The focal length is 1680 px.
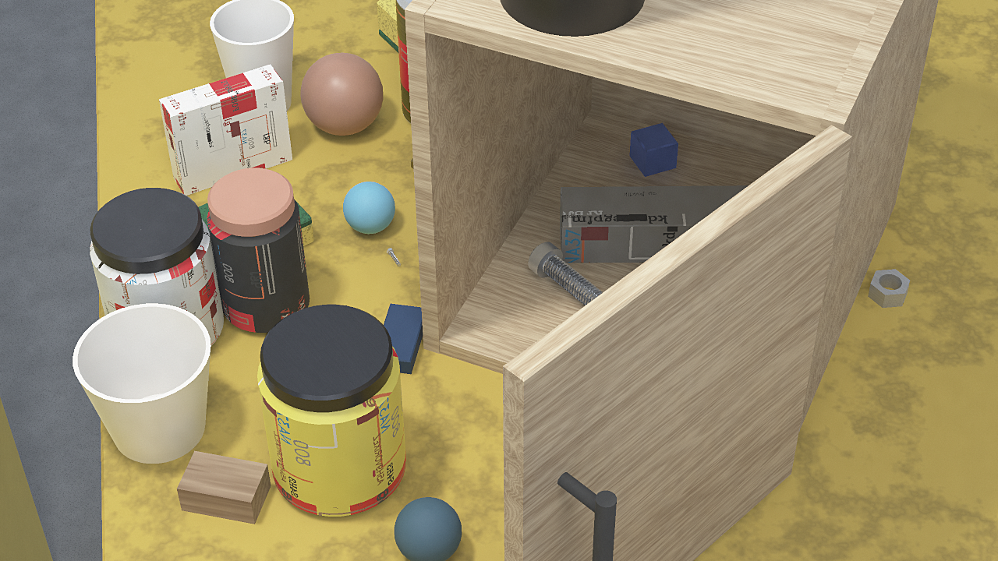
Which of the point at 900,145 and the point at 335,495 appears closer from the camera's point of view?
the point at 335,495

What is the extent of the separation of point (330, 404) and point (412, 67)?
0.694 ft

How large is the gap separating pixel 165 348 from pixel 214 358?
0.058m

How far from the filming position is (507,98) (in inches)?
46.36

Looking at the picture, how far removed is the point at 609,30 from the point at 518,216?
315 mm

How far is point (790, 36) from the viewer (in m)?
0.978

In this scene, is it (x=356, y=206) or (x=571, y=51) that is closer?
(x=571, y=51)

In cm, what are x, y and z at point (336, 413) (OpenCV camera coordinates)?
(-9.9, 8.1, 102.7)

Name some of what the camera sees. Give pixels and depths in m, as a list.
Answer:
- block [653, 149]: 1.300 m
- bolt [561, 272]: 1.214 m

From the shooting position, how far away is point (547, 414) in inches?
32.35

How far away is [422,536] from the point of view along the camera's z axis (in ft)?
3.413

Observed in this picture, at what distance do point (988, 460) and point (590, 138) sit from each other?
1.354ft

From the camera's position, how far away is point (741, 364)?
0.963m

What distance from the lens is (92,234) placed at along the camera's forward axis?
113.7cm

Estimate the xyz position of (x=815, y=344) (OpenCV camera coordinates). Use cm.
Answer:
(20.6, 4.2, 109.1)

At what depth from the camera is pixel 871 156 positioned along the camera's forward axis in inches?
42.35

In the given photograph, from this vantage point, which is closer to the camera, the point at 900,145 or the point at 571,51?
the point at 571,51

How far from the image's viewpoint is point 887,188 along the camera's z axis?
1.226m
